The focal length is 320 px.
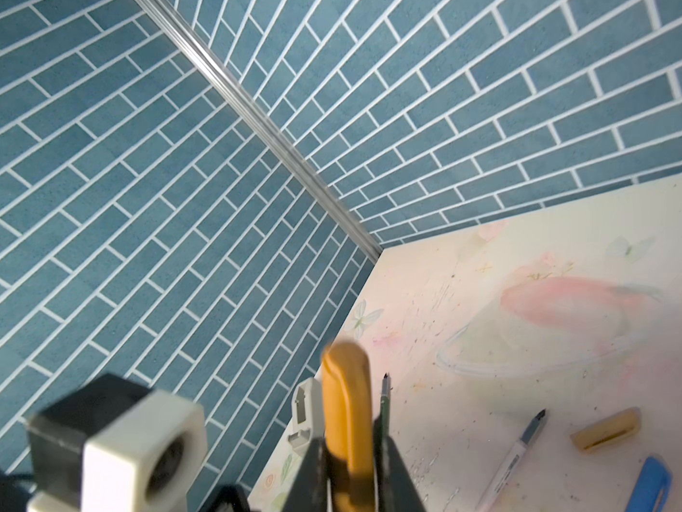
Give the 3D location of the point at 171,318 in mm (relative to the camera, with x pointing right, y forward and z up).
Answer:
(-320, 620, -112)

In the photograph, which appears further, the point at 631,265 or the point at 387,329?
the point at 387,329

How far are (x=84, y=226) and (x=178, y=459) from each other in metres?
0.598

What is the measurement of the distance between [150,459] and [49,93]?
2.327ft

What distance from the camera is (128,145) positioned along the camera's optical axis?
2.043ft

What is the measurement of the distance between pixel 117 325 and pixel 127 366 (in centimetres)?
6.9

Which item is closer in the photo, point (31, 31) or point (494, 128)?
point (494, 128)

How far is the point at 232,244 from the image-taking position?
0.706 m

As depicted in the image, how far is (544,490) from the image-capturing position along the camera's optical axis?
29.7 cm

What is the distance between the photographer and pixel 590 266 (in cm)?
41.7

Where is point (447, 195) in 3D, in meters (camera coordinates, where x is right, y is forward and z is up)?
(0.217, 0.661, 0.113)

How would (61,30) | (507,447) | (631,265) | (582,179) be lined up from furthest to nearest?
(61,30)
(582,179)
(631,265)
(507,447)

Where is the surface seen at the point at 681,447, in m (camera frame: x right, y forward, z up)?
(0.278, 0.253, -0.145)

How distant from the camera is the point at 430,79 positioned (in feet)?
1.679

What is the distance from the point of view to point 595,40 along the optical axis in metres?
0.378

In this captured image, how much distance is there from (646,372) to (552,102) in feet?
1.090

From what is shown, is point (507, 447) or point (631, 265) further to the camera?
point (631, 265)

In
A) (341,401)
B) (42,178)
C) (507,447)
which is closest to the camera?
(341,401)

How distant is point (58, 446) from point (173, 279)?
1.897 feet

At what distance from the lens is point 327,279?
835mm

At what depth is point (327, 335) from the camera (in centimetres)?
81.2

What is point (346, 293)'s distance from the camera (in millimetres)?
862

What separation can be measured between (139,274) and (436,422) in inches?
21.85
